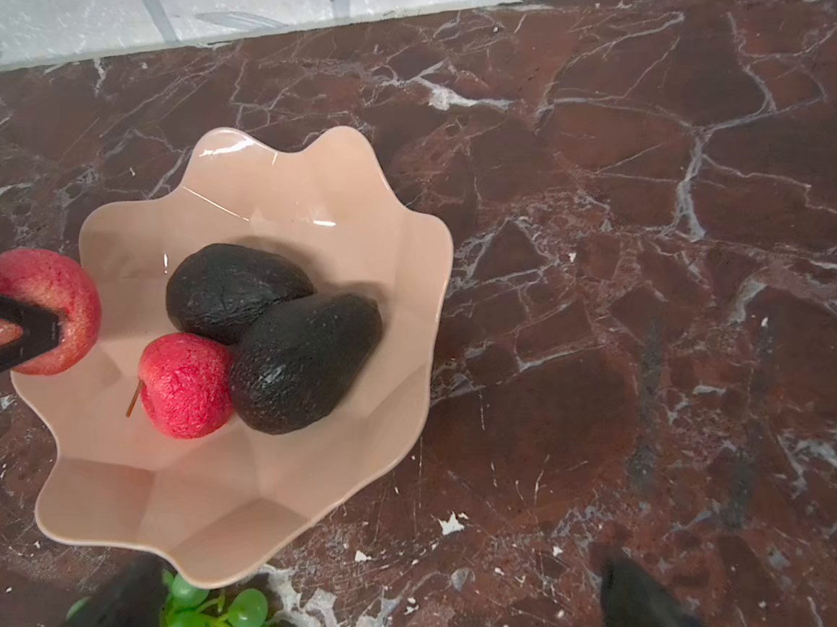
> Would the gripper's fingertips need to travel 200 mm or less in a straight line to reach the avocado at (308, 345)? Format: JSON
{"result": true}
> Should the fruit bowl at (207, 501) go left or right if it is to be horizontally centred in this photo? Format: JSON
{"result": "right"}
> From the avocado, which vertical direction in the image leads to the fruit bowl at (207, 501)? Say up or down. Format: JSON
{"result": "down"}
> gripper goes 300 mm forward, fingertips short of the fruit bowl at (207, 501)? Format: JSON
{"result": false}
